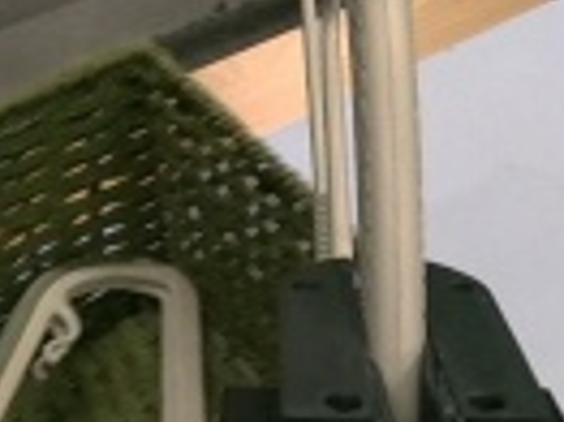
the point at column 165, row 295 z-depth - 389 millimeters
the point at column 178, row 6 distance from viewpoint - 1749 millimeters
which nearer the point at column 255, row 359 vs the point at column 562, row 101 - The point at column 255, row 359
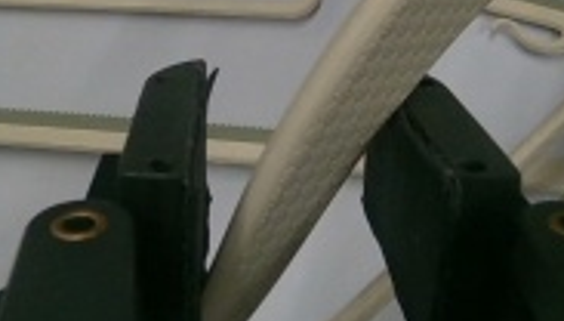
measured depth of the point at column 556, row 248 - 72 millimeters
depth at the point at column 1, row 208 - 204 millimeters
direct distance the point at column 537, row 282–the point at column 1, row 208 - 174 millimeters
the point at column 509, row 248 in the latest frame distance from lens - 78 millimeters
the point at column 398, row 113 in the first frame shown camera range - 88 millimeters
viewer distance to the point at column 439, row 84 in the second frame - 95 millimeters
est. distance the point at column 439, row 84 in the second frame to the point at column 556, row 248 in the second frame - 31 millimeters
